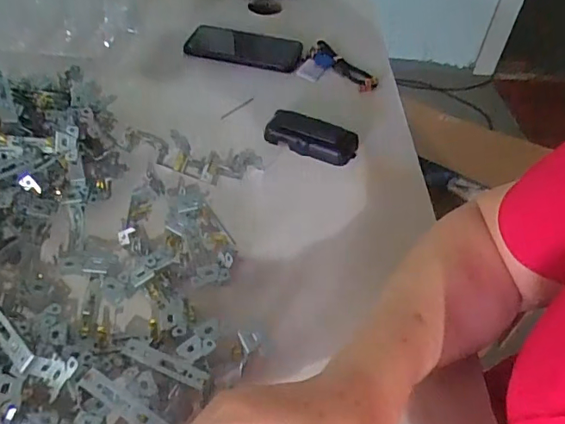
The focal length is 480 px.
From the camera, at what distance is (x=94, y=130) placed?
0.508 metres

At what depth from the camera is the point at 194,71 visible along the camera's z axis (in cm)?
69.0

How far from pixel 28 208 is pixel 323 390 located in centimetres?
31.6

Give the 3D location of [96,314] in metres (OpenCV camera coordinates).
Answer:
(-0.152, 0.085, 0.393)

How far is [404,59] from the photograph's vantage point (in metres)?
2.297

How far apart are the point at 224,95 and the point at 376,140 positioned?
9.27 inches

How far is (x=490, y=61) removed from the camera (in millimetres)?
2459

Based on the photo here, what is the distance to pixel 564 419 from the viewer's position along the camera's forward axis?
22.1cm

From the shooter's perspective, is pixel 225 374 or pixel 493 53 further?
pixel 493 53

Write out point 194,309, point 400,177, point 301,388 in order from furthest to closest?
point 400,177 → point 194,309 → point 301,388

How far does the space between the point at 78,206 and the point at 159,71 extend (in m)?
0.294

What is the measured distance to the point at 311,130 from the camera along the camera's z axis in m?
0.556

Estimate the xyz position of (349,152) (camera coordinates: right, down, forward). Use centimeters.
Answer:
(7.9, -7.1, 56.7)

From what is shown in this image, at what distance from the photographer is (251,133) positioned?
577 millimetres

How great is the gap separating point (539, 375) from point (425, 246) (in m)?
0.147

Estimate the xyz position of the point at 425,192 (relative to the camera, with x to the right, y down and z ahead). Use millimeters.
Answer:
(158, -21, 528)

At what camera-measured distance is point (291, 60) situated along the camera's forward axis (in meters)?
0.740

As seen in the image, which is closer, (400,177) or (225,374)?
(225,374)

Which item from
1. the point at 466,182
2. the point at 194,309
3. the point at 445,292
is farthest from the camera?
the point at 466,182

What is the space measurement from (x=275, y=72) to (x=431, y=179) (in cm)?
52.8

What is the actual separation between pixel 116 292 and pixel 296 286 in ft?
0.512

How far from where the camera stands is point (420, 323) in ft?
1.012

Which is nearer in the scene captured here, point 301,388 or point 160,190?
point 301,388
